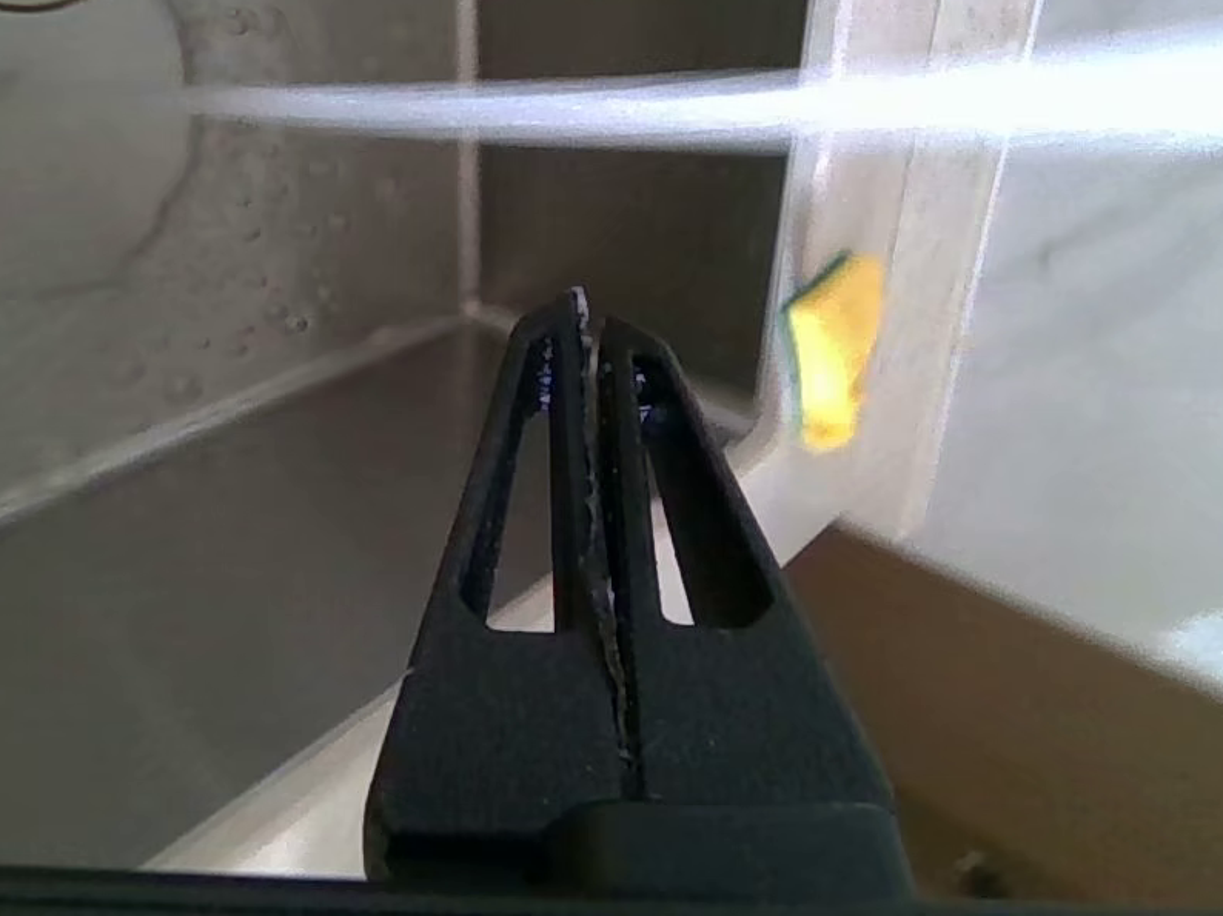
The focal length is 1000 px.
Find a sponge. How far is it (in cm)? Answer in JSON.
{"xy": [830, 348], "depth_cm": 50.7}
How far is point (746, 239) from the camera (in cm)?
50.1
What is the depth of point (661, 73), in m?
0.500
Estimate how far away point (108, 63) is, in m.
0.416
